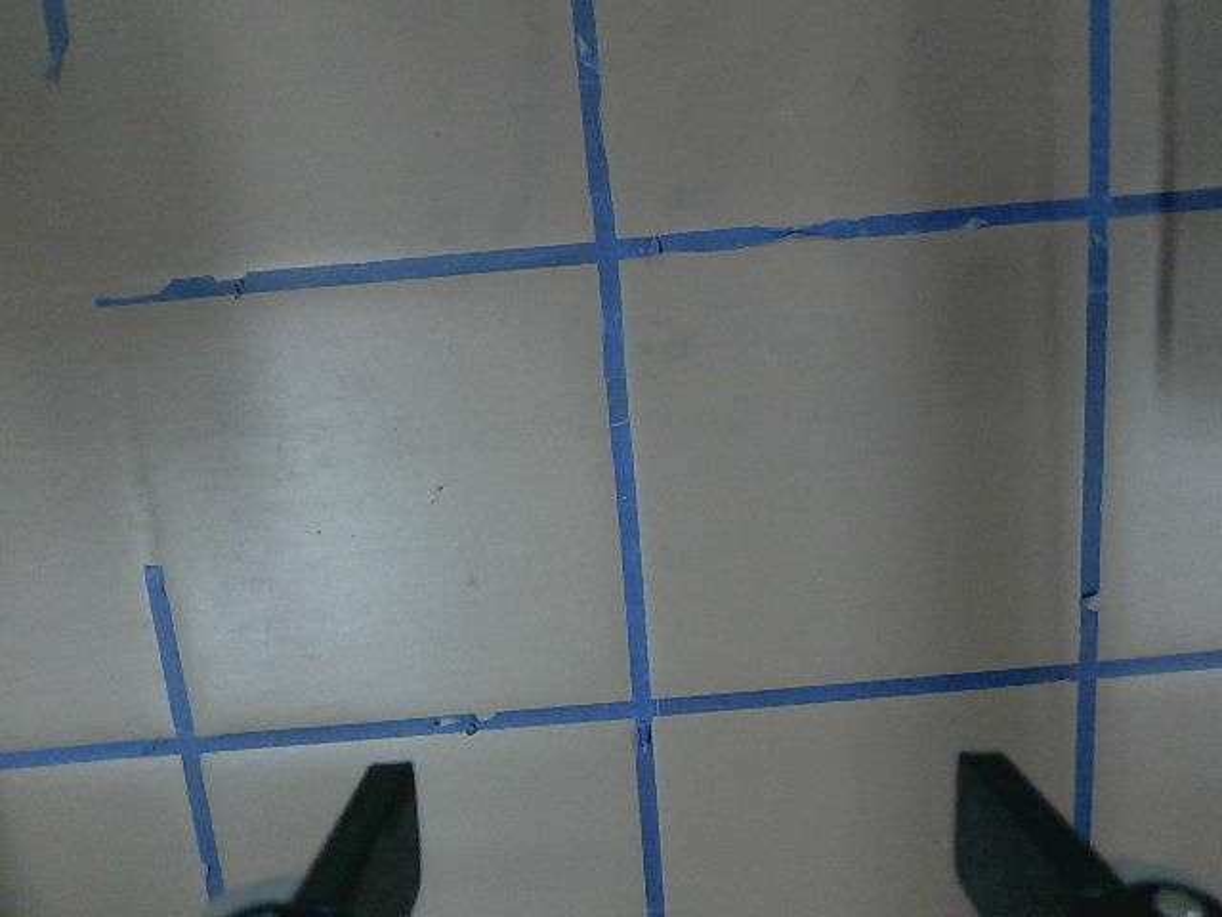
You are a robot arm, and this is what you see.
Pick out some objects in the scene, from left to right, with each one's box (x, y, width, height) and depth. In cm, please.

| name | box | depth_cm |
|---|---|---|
| blue tape strip | [0, 739, 179, 33] | 47.9 |
| blue tape strip | [95, 243, 501, 65] | 42.9 |
| blue tape strip | [145, 565, 78, 333] | 46.6 |
| blue tape strip | [573, 0, 91, 917] | 41.1 |
| blue tape strip | [621, 199, 467, 59] | 42.6 |
| blue tape strip | [1075, 0, 38, 839] | 42.4 |
| blue tape strip | [1098, 650, 124, 28] | 47.1 |
| blue tape strip | [1111, 187, 111, 31] | 42.3 |

